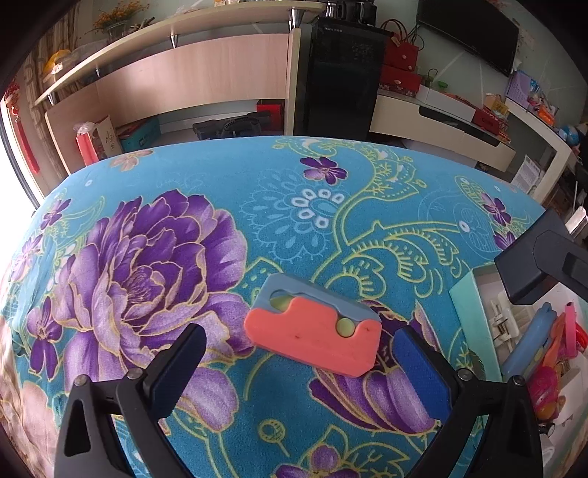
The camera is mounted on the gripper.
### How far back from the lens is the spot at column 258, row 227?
16.5 cm.

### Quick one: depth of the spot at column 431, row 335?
12.8 cm.

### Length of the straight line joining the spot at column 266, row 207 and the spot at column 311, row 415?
14.9 cm.

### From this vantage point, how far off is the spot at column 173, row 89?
84.1 cm.

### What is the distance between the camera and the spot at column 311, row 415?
9.8 cm.

